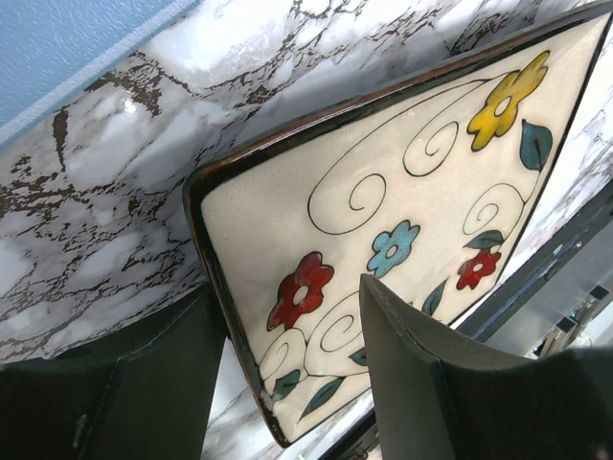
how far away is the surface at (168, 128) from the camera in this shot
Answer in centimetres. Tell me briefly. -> 10.4 centimeters, roughly.
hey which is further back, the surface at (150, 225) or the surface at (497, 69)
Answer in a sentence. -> The surface at (497, 69) lies farther out.
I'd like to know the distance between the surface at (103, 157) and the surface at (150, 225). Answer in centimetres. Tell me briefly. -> roughly 2.6 centimeters
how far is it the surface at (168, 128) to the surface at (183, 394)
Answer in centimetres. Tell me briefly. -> Approximately 7.2 centimeters.
